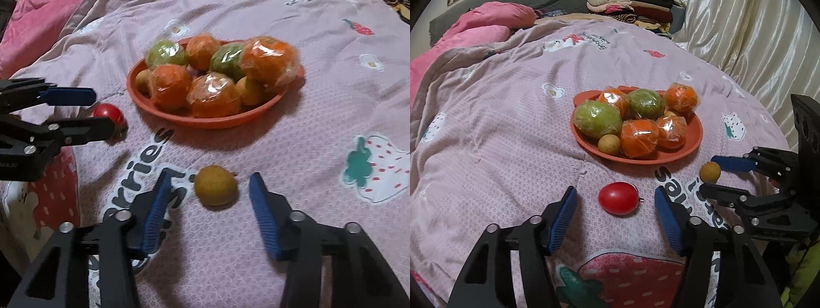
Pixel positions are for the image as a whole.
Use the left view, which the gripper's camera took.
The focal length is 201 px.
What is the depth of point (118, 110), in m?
0.165
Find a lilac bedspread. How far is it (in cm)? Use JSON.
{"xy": [327, 115], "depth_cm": 13.6}
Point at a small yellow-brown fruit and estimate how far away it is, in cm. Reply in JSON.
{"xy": [216, 186], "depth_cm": 11.1}
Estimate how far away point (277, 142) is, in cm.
13.2
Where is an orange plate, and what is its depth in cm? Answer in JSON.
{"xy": [212, 120], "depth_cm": 12.4}
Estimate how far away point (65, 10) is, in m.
0.317
